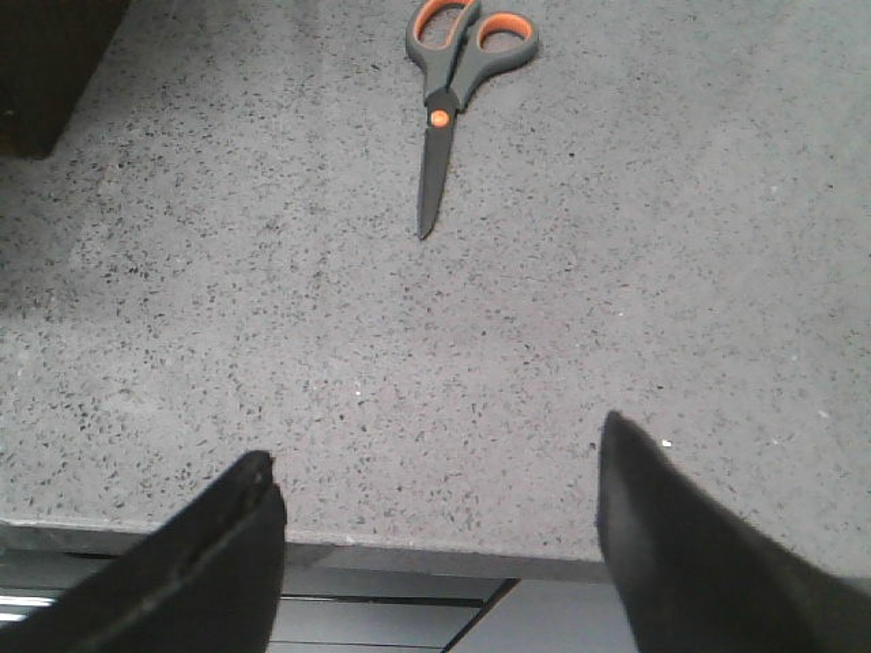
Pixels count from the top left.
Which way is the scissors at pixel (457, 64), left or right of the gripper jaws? Right.
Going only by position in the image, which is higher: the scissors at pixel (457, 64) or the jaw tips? The scissors at pixel (457, 64).
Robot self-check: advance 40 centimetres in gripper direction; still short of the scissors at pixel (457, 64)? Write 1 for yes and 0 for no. 0
